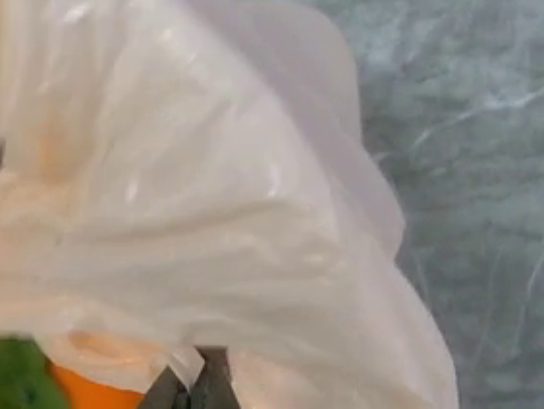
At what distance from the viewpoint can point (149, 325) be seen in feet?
0.486

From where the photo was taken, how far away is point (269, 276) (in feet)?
0.472

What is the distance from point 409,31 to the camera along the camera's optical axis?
25.7 cm

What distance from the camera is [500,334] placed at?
237 mm

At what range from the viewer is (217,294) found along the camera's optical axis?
0.146 m

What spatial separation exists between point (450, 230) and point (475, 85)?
0.046 m

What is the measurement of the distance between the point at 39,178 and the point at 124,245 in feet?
0.075

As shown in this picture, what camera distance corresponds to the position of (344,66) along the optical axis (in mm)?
221

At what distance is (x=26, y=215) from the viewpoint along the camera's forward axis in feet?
0.495

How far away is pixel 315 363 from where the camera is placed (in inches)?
5.93

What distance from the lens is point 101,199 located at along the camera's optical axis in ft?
0.479

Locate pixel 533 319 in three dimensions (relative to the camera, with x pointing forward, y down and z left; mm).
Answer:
(235, 36, -80)

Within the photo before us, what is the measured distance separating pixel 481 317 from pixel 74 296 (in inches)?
5.50

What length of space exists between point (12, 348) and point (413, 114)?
14.5 centimetres

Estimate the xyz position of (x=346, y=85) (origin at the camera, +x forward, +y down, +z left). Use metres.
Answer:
(0.219, -0.033, -0.020)

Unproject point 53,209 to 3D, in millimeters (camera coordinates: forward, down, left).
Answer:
(150, 1, 44)
